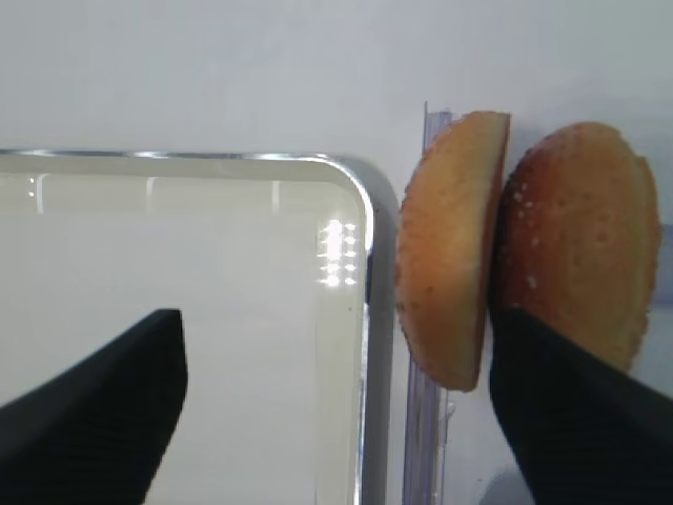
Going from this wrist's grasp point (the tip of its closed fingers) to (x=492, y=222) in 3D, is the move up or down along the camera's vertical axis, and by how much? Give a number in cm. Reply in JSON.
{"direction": "up", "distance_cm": 2.9}

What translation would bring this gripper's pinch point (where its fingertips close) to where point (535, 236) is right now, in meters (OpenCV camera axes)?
(0.056, -0.025, 0.025)

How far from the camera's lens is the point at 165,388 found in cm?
11.0

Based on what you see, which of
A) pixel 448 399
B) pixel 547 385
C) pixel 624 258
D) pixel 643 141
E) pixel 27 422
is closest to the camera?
pixel 27 422

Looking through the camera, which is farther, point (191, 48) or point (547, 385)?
point (191, 48)

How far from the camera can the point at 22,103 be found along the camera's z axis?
296 mm

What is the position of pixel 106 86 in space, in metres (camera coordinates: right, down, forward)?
(-0.127, -0.082, 0.283)

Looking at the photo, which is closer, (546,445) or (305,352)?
(546,445)

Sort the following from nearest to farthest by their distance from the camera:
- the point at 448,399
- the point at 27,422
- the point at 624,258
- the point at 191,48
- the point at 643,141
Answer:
the point at 27,422 → the point at 624,258 → the point at 643,141 → the point at 448,399 → the point at 191,48

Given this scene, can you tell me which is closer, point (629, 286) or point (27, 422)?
point (27, 422)

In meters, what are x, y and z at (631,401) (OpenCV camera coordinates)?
(0.044, 0.025, 0.079)

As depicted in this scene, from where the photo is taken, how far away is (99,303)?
0.285m

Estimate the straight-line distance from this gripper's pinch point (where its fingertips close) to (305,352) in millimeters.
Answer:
139

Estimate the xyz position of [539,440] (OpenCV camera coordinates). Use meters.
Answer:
(0.038, 0.039, 0.098)

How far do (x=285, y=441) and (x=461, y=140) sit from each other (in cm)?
18.2

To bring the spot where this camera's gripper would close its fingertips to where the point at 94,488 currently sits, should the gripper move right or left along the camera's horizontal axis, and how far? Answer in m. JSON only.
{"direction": "left", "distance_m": 0.038}

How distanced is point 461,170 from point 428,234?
2.0 centimetres

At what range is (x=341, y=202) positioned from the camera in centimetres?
24.9

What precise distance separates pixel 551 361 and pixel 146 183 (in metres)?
0.236

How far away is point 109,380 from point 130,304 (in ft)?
0.682

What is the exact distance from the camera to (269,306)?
26.1 cm

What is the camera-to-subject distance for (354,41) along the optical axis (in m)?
0.248

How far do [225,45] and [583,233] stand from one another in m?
0.203

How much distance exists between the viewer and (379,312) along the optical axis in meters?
0.244

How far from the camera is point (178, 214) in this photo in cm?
27.2

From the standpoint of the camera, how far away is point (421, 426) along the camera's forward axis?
0.243 metres

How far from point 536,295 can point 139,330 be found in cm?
10.4
